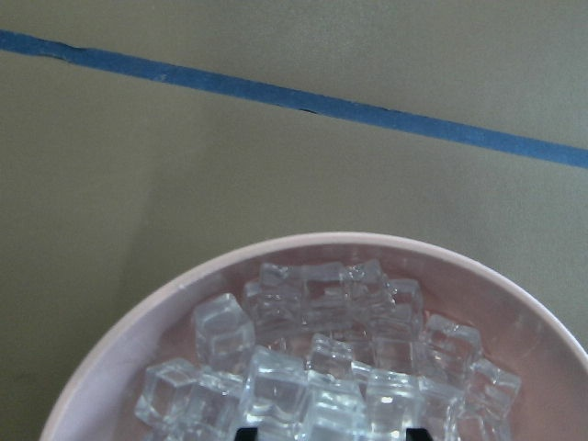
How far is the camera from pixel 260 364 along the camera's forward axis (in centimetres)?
17.2

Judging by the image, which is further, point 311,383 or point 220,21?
point 220,21

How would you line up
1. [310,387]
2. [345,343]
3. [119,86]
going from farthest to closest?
[119,86], [345,343], [310,387]

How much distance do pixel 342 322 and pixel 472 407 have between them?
0.222 feet

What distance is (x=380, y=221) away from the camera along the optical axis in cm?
23.2

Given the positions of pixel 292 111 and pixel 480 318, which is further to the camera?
pixel 292 111

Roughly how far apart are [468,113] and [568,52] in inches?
2.56

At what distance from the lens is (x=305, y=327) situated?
0.192 m

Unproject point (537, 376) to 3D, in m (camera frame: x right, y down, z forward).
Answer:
(0.095, 0.062, 0.166)

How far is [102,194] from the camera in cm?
22.3

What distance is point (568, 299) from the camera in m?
0.240

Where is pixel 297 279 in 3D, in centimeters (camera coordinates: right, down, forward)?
(0.1, 2.6, 18.4)

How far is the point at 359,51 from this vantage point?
225mm

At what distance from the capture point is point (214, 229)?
8.96 inches

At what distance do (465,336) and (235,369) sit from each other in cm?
10.2

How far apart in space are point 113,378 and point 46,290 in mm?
94

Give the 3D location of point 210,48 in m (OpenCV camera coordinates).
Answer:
(-0.044, -0.089, 0.221)

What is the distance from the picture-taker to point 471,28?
0.746ft

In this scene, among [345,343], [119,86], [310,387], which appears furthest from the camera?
[119,86]

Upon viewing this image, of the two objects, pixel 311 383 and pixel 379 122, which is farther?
pixel 379 122

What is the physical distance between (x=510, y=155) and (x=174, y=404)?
21.1 centimetres

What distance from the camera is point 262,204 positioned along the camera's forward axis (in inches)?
8.97

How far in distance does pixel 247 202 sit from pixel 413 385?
0.392 ft
